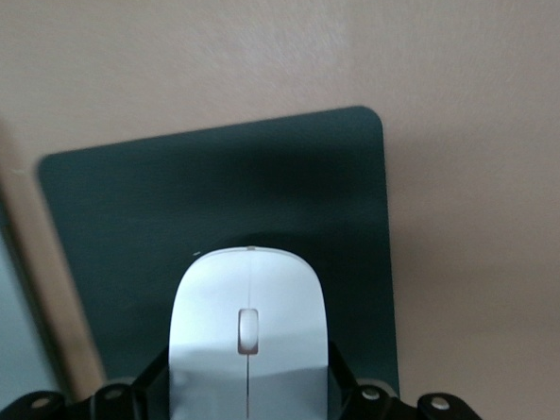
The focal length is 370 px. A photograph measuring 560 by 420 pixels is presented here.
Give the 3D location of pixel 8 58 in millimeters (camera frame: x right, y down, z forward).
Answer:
(-120, -66, 160)

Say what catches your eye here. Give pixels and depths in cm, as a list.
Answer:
- white mouse [248,342]: 12.2 cm

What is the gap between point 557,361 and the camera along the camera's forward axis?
198 millimetres

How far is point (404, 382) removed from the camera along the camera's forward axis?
203 millimetres

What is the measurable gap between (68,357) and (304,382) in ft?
0.494

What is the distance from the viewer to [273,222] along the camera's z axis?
0.178 m

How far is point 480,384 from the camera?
0.203 metres

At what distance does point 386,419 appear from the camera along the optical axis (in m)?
0.103

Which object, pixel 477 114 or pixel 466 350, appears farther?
pixel 466 350

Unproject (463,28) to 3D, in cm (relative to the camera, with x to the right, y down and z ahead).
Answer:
(7.7, -7.6, 15.4)

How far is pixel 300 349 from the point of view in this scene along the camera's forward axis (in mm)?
124

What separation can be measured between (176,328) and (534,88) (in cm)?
17.8

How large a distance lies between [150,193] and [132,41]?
67 mm

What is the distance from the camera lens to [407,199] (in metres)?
0.175

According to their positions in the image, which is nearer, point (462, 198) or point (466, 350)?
point (462, 198)

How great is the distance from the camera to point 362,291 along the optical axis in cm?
18.7

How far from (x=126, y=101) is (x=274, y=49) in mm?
70
